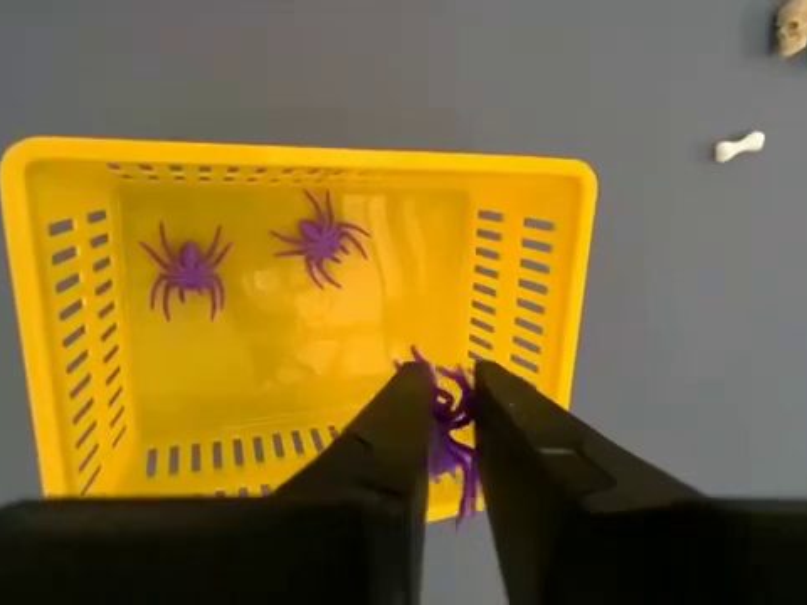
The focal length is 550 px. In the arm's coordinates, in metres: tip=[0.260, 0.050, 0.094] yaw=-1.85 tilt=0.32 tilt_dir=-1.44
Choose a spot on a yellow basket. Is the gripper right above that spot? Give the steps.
Yellow basket: at (298, 311)
Spot straight below the gripper: (346, 289)
Gap right in the image ≈ -0.019 m
Gap up in the image ≈ -0.007 m
Image right, in the arm's axes = (cos(yaw), sin(yaw)) = (cos(-1.85), sin(-1.85)) = (-0.276, -0.961)
Image up, in the arm's axes = (-sin(yaw), cos(yaw)) = (0.961, -0.276)
Move = gap right × image right + gap up × image up = -0.019 × (-0.276, -0.961) + (-0.007) × (0.961, -0.276) = (-0.001, 0.020) m
Target = tip + move = (0.260, 0.050) + (-0.001, 0.020) = (0.259, 0.070) m
Length of the move = √((-0.001)² + 0.020²) = 0.02002 m
Lined up (within 0.02 m)? 0.02002 ≥ 0.02, so no
